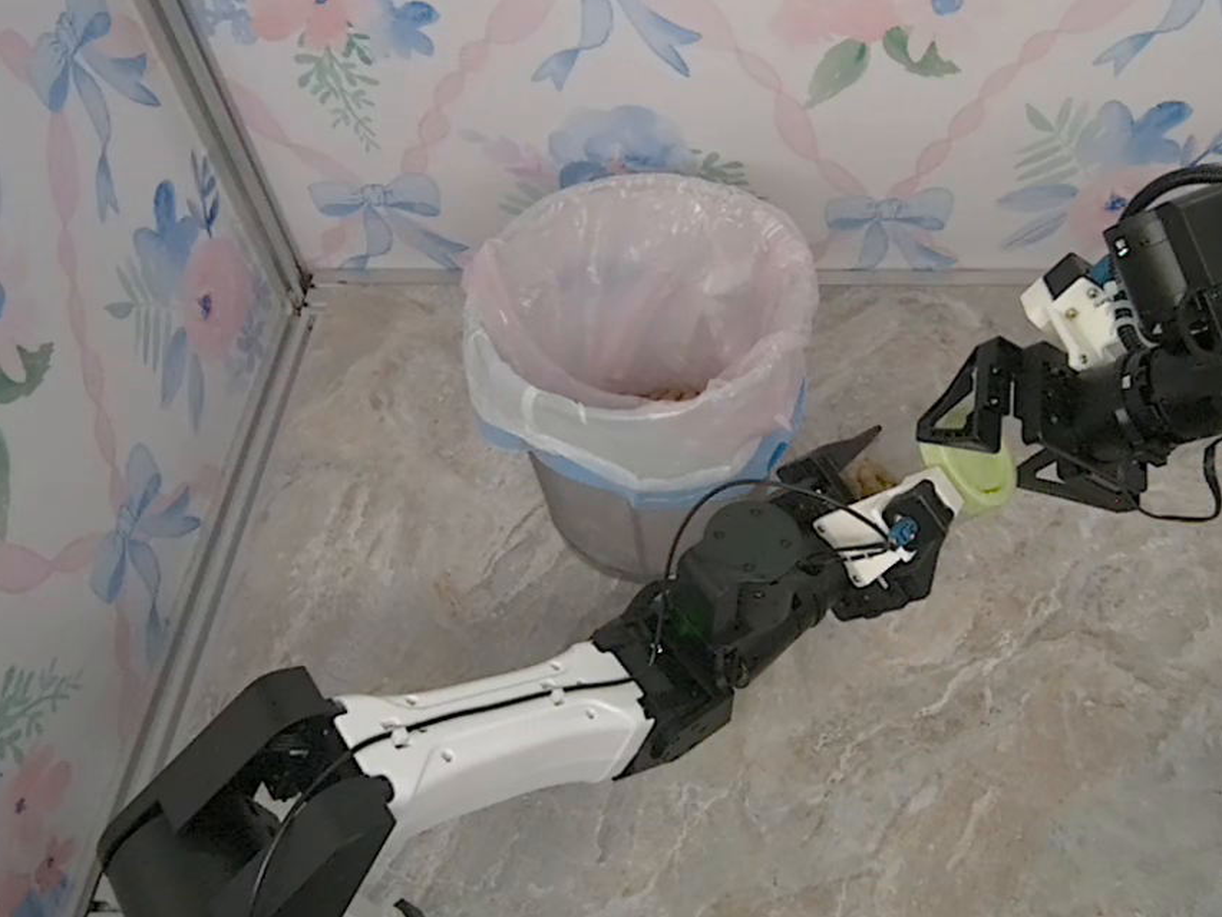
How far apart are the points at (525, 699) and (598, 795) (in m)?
0.37
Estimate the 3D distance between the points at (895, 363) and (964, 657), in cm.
34.2
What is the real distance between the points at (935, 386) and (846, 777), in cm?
43.3
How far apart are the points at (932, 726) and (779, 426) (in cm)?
29.7
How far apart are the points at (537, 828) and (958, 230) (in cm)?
77.2
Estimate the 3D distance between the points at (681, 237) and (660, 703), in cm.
44.3
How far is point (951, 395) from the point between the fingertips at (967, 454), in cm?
6.7
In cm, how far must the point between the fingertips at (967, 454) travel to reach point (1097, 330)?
11.8
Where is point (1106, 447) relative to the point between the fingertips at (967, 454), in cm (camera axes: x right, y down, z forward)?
5.7, -1.0, -10.5
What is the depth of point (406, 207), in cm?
119.5
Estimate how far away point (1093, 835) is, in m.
0.85
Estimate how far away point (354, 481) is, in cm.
106.2
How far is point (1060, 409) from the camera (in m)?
0.62
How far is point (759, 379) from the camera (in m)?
0.78
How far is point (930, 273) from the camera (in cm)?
127.7
